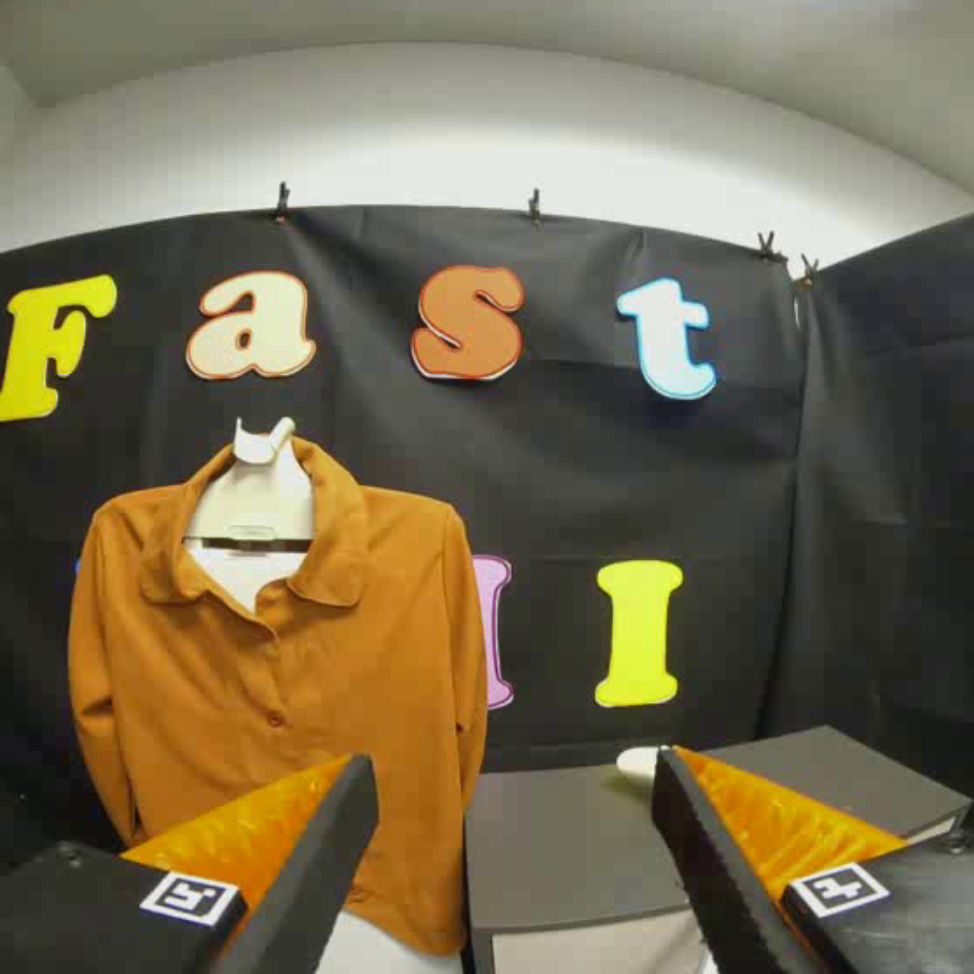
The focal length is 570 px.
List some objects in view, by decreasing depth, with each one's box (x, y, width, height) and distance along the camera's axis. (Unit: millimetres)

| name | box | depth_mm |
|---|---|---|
| yellow letter | [595, 560, 87, 147] | 1018 |
| yellow letter | [185, 271, 131, 110] | 862 |
| white object | [187, 417, 129, 124] | 519 |
| orange shirt | [68, 438, 419, 517] | 468 |

